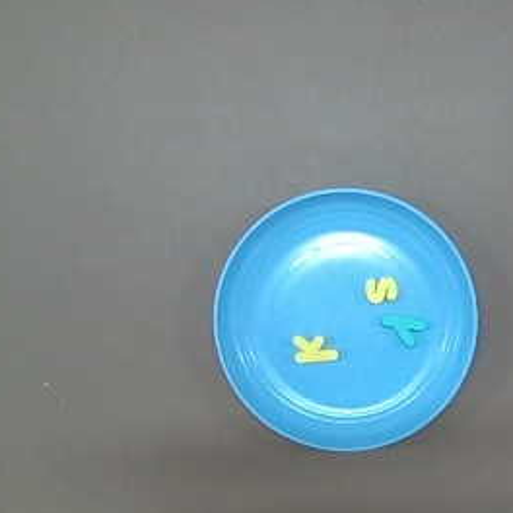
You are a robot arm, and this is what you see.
the blue plate breadth (inches):
7.8
